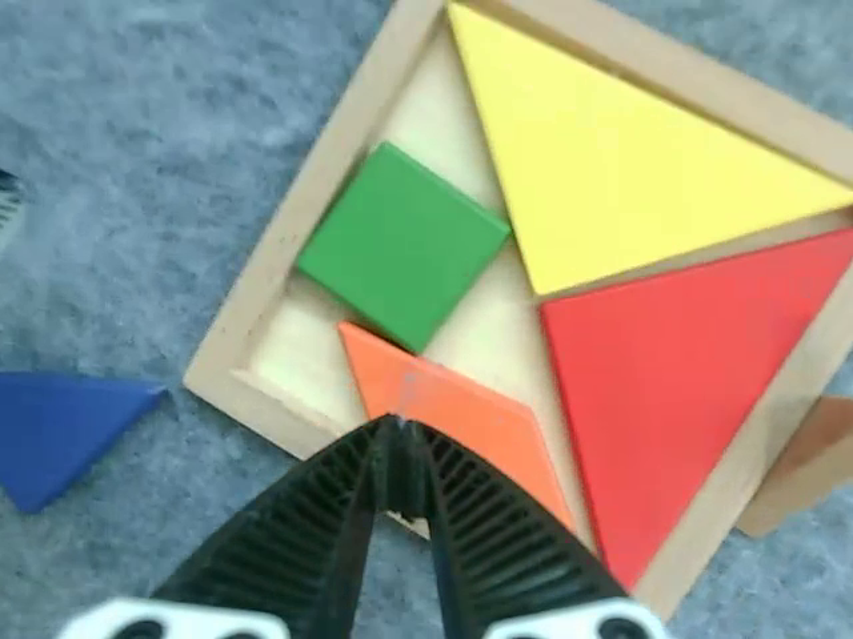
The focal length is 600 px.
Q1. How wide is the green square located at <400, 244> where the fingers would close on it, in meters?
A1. Approx. 0.036 meters

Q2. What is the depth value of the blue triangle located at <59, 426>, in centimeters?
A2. Approx. 14.4 centimeters

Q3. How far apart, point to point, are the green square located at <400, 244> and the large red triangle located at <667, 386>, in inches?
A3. Approx. 2.5 inches

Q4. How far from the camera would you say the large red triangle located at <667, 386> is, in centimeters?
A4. Approx. 12.7 centimeters

